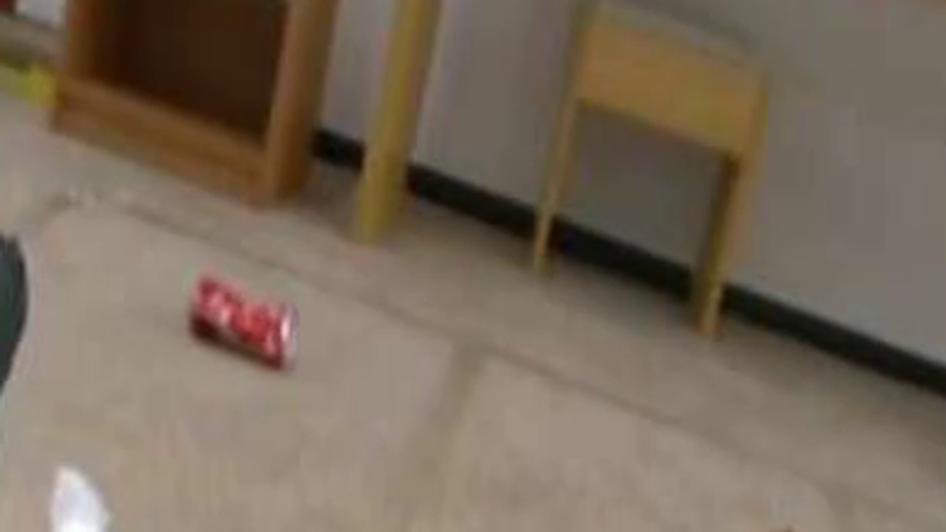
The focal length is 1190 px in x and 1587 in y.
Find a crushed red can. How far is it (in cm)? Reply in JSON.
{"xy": [225, 316], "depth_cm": 142.2}
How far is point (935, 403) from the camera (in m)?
2.232
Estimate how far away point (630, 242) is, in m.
2.381
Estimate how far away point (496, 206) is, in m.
2.439
